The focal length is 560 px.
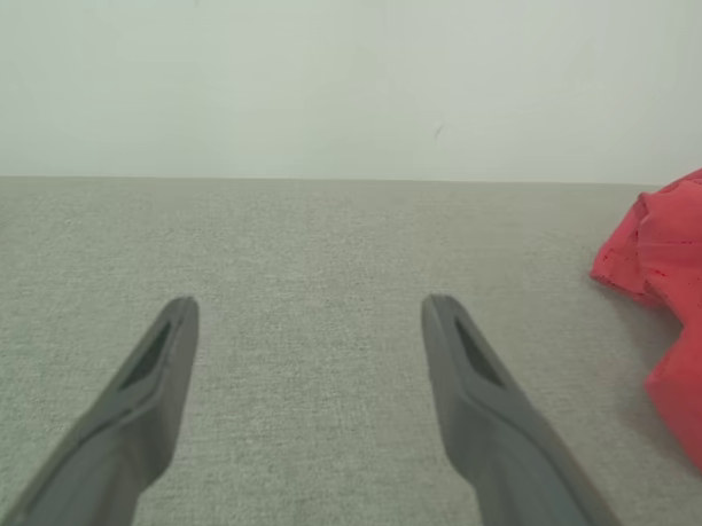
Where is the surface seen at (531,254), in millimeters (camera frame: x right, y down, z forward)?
(119, -5, 378)

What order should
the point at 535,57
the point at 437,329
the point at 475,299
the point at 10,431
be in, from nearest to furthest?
the point at 437,329 → the point at 10,431 → the point at 475,299 → the point at 535,57

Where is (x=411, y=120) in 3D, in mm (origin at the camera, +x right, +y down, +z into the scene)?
(69, -163, 663)

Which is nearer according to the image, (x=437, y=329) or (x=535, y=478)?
(x=535, y=478)

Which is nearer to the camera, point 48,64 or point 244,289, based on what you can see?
point 244,289

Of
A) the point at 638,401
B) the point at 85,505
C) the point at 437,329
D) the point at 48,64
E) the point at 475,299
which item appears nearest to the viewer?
the point at 85,505

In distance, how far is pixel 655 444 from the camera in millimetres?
248

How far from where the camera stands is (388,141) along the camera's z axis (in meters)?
0.669

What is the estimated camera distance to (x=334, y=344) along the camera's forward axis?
0.897 feet

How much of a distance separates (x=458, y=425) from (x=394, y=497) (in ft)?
0.450

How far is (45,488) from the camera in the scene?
64 mm

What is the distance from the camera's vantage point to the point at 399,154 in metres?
0.678

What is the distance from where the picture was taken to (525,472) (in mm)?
72

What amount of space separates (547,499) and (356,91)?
608mm

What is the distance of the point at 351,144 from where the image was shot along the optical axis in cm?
66.2

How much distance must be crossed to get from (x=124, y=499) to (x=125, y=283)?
9.75 inches

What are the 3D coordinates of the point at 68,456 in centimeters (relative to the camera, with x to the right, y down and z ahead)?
(-3.8, 2.6, 6.9)

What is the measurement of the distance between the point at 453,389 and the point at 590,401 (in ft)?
0.667

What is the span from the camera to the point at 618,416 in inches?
10.18

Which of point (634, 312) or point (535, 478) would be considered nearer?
point (535, 478)

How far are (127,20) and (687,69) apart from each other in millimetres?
642

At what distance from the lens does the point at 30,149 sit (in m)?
0.587

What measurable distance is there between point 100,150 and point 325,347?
0.457m
